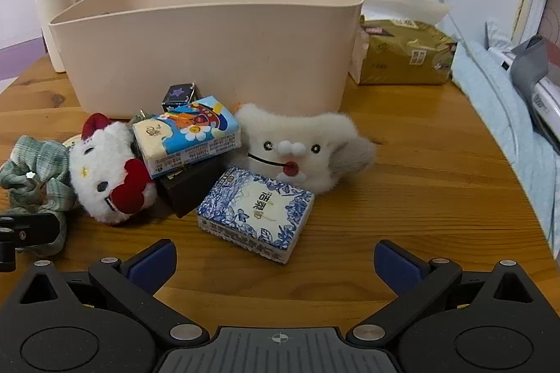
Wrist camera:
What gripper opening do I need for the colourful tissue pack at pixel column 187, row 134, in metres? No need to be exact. Looks like 0.06 m.
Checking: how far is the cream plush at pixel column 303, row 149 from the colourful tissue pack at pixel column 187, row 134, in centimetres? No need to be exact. Close to 7 cm.
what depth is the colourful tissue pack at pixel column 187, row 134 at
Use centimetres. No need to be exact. 19 cm from the camera.
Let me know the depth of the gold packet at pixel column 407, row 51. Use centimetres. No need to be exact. Close to 31 cm.
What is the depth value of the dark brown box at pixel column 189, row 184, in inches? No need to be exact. Depth: 8 in.
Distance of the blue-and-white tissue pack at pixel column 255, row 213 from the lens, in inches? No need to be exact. About 7 in.
